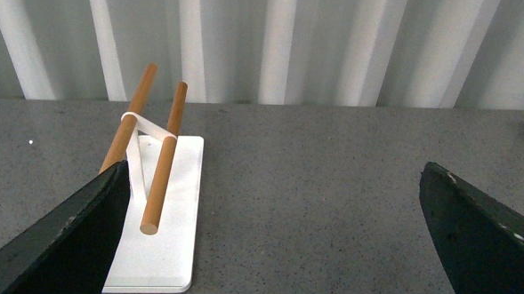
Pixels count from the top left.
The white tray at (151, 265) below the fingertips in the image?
yes

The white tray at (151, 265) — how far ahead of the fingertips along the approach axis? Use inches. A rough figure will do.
7

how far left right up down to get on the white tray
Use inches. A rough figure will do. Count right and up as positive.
(-4, -11)

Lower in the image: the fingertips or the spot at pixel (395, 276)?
the spot at pixel (395, 276)

